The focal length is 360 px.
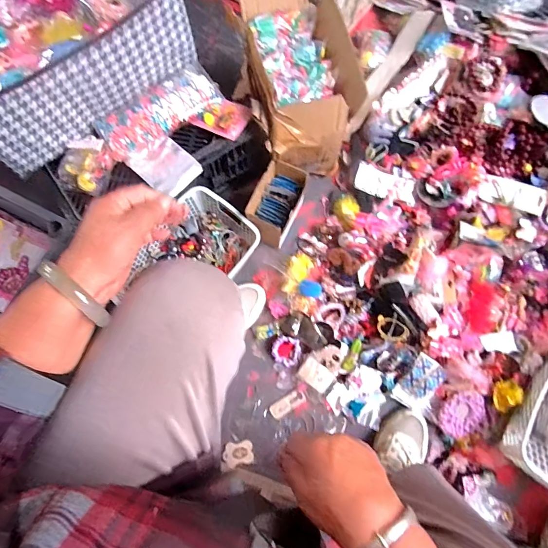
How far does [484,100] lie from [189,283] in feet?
2.72

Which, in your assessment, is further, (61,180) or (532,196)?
(532,196)

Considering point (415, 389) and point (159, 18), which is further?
point (415, 389)

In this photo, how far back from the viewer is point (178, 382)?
326mm

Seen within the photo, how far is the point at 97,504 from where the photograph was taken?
8.49 inches

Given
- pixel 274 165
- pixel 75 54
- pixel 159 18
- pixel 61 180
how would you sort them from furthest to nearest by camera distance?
1. pixel 274 165
2. pixel 61 180
3. pixel 159 18
4. pixel 75 54

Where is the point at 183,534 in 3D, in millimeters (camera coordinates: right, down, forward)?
(-55, 158, 219)

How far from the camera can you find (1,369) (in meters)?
0.27

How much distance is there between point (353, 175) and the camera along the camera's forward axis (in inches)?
33.93

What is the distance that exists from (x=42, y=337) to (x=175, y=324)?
0.10 meters

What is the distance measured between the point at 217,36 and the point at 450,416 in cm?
111.0

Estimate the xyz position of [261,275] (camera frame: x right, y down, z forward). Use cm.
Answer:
(-2.8, 0.3, 81.5)

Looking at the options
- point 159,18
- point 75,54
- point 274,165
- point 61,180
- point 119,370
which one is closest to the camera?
point 119,370

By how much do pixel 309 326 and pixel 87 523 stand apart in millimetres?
581

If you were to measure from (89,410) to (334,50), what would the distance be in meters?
0.72

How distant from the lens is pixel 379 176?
85.5cm

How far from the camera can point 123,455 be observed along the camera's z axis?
0.33 meters

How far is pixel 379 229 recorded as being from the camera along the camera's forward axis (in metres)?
0.80

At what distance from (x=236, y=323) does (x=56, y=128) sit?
0.51m

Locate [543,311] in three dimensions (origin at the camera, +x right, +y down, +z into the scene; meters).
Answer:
(0.605, 0.083, 0.808)

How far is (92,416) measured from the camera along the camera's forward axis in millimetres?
317

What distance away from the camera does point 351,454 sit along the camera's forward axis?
304mm

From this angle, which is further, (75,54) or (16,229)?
(16,229)
